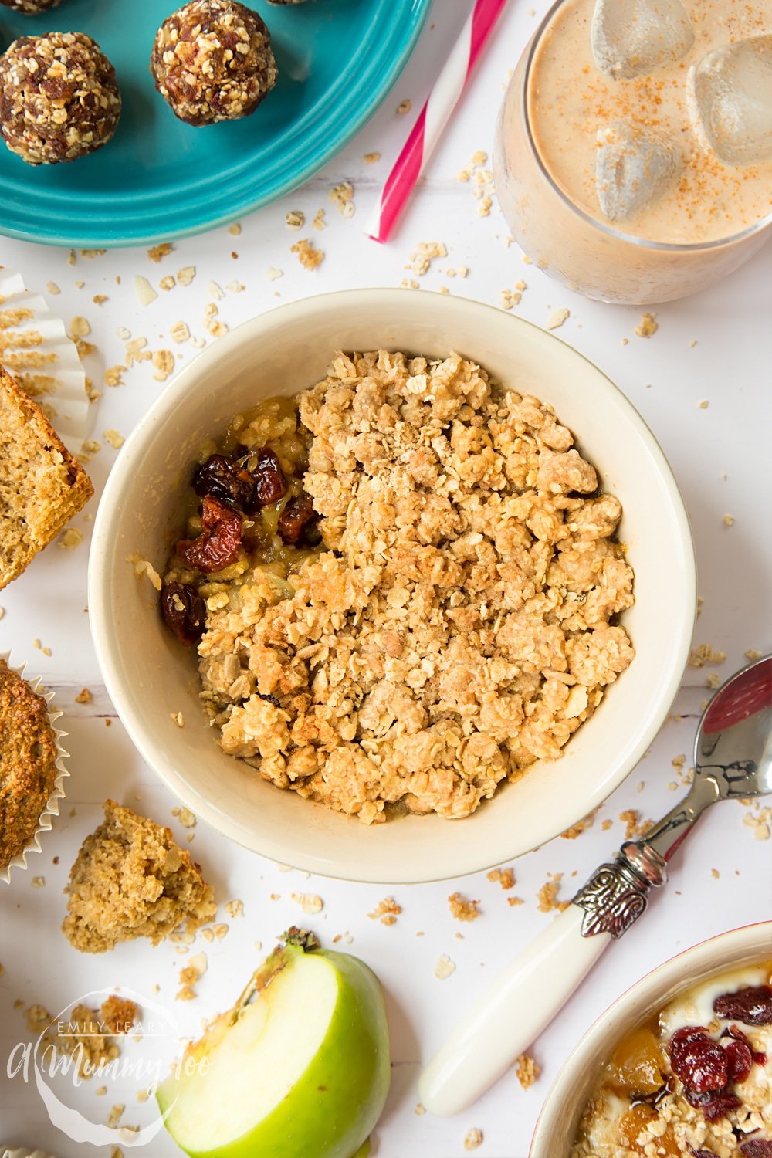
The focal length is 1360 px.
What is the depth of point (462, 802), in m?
0.309
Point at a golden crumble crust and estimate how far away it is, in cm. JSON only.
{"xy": [424, 597], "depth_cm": 30.9}
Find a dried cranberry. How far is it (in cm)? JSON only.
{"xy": [213, 539], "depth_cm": 31.7}
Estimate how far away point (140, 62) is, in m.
0.347
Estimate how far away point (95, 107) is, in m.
0.327
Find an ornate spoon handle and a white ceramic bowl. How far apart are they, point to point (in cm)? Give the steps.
Ornate spoon handle: at (556, 965), depth ≈ 34.1 cm
White ceramic bowl: at (173, 669), depth ≈ 32.0 cm
Gap across the image ≈ 12.0 cm
Depth gap = 34.1 - 32.0 = 2.1 cm
Distance = √(gap across the image² + depth gap²) = √(12.0² + 2.1²) = 12.2 cm
